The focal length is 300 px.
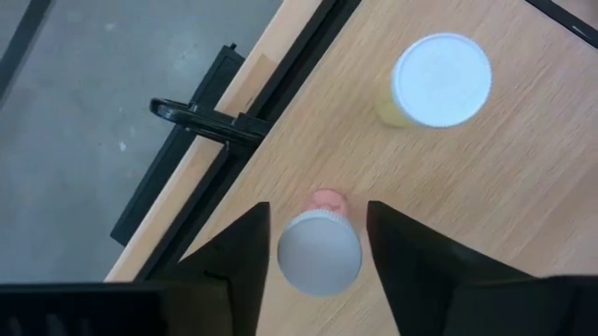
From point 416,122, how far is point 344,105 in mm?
63

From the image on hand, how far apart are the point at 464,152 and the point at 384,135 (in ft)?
0.125

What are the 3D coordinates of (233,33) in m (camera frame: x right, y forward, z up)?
(-0.218, 1.029, 0.453)

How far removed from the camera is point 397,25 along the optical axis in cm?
14.1

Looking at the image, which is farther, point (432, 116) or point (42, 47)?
point (42, 47)

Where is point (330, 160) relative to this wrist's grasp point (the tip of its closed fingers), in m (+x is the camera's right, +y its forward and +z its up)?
(0.006, 0.042, 0.021)

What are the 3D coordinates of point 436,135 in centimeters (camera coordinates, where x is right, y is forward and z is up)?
(6.6, 14.3, 1.4)

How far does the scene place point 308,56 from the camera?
0.571 feet

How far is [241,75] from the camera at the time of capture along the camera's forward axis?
19.9 centimetres

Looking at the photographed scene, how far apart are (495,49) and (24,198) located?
1630mm

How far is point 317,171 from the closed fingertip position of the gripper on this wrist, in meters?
0.046

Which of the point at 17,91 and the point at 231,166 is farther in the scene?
the point at 17,91

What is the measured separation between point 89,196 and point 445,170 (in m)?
1.363

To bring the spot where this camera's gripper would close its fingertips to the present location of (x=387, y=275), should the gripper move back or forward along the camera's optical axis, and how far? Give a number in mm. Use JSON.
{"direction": "back", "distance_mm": 21}

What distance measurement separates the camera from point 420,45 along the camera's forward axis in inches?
3.29

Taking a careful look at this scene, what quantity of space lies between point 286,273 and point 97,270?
1413mm

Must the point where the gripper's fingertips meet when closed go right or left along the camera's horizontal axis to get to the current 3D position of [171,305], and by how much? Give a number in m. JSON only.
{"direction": "left", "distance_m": 0.026}

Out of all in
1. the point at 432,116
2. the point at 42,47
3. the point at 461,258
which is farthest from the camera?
the point at 42,47

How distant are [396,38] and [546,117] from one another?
76 millimetres

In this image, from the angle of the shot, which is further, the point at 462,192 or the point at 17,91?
the point at 17,91

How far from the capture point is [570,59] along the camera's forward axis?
0.132 meters

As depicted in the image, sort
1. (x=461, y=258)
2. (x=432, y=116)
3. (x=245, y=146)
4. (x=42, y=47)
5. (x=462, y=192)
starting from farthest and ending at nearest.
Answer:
(x=42, y=47)
(x=245, y=146)
(x=462, y=192)
(x=432, y=116)
(x=461, y=258)

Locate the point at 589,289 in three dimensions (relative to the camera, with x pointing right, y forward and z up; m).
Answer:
(0.033, 0.034, -0.014)

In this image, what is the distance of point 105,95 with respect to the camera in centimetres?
112.9

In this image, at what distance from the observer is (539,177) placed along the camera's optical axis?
139 millimetres

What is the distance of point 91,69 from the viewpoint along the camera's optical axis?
3.708ft

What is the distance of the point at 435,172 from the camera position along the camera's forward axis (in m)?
0.144
